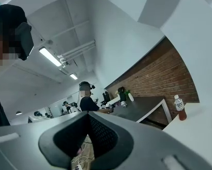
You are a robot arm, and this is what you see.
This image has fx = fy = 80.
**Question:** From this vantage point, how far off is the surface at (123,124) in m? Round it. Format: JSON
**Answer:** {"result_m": 0.08}

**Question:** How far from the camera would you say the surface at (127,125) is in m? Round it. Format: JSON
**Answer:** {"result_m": 0.08}

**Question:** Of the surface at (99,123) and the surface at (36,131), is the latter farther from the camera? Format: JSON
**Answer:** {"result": false}

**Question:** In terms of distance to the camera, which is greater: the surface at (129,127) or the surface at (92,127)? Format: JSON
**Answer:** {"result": "surface at (92,127)"}

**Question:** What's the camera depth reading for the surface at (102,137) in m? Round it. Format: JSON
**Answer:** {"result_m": 0.08}

